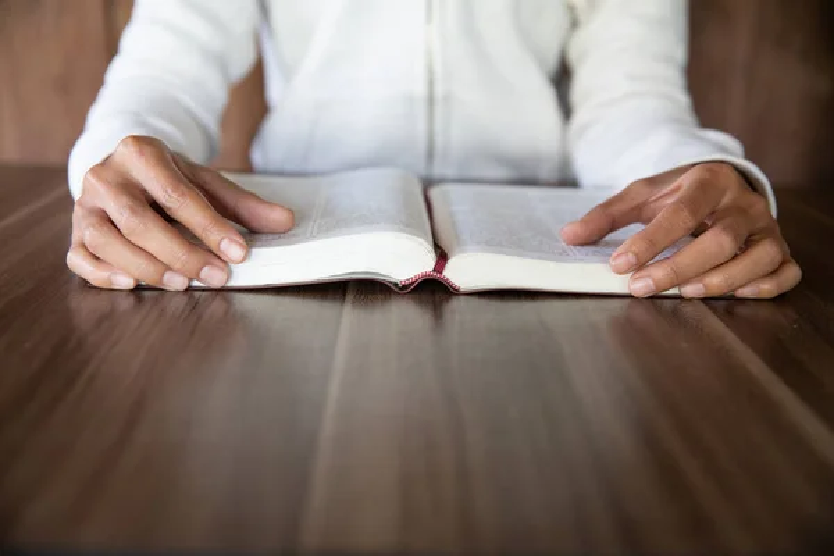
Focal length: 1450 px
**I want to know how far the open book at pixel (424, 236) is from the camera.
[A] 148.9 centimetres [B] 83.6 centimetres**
[B] 83.6 centimetres

